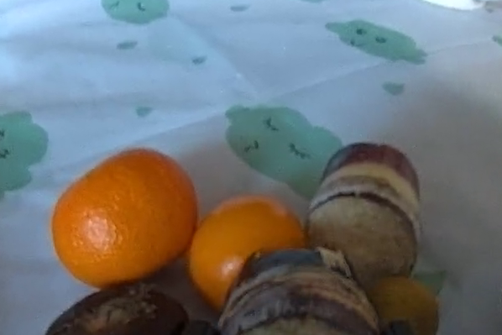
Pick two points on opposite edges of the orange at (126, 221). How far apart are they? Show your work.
Real span: about 3.5 cm
Edge pixels: (91, 170), (159, 269)
Apparent span = sqrt((159 - 91)^2 + (269 - 170)^2) = 120 px
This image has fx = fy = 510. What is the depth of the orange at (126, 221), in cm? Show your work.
Depth = focal length * real span / apparent span = 510 * 3.5 / 120 = 14.9 cm
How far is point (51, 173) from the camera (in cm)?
19.9
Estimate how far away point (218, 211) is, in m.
0.150
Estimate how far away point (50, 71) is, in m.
0.256
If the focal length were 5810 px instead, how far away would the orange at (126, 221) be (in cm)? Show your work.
Depth = focal length * real span / apparent span = 5810 * 3.5 / 120 = 169.5 cm
